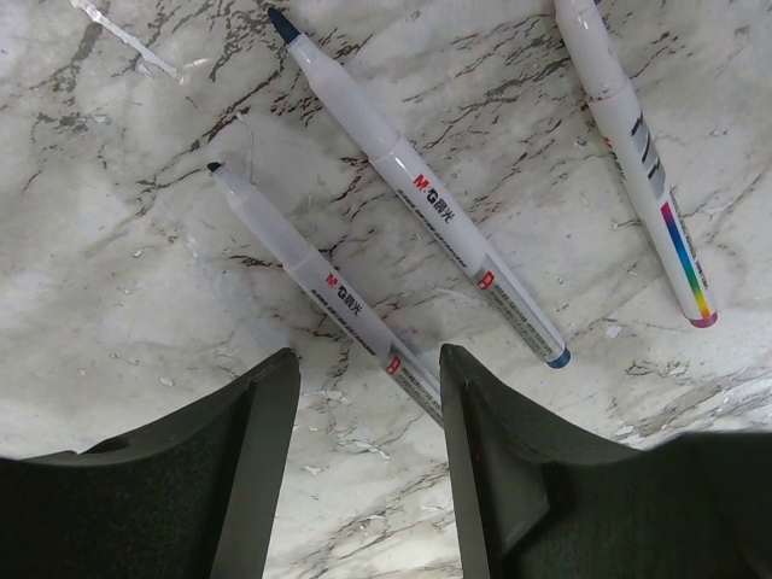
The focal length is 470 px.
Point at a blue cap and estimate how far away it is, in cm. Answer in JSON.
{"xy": [563, 358], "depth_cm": 15.9}
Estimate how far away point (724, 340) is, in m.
0.185
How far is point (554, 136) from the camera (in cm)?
12.1
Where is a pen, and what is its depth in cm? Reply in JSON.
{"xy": [392, 156], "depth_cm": 10.8}
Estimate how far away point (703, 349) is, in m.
0.186
